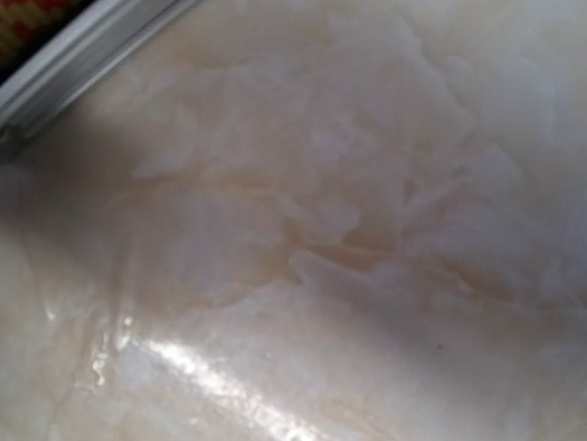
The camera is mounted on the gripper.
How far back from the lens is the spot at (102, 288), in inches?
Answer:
7.0 inches
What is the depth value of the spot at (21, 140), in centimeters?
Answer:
17.3 centimeters
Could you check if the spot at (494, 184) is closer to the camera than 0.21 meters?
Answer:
yes
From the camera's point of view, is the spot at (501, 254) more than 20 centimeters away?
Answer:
no
